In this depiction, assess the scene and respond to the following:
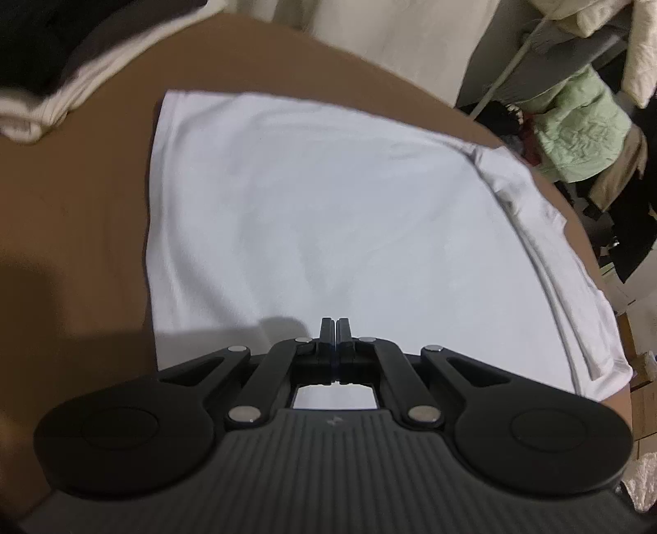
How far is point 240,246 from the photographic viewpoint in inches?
7.01

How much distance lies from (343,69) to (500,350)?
423mm

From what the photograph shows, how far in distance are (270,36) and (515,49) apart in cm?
76.8

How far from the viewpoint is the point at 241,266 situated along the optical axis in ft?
0.564

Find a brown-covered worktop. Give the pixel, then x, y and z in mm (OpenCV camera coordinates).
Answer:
[74,214], at (-159, -30, 137)

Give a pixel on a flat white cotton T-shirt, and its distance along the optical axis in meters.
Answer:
(329, 197), 0.226 meters

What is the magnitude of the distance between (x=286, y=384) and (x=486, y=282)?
0.788 feet

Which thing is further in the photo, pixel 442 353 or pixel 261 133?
pixel 261 133

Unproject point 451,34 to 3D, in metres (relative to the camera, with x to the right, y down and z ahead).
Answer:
(0.287, -0.556, 0.549)

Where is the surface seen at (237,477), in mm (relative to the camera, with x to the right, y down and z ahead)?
(-17, 39, 44)

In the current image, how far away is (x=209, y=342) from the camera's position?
0.143m

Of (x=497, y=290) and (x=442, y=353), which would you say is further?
(x=497, y=290)

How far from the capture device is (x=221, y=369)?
8.3 centimetres

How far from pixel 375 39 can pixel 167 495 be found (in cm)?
77.9

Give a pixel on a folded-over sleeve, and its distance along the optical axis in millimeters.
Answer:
(530, 206), 397 millimeters

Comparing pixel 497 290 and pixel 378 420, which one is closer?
pixel 378 420

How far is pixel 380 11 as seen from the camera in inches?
20.20

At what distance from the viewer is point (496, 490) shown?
3.8 cm

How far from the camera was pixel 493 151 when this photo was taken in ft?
1.368

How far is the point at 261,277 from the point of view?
174 mm
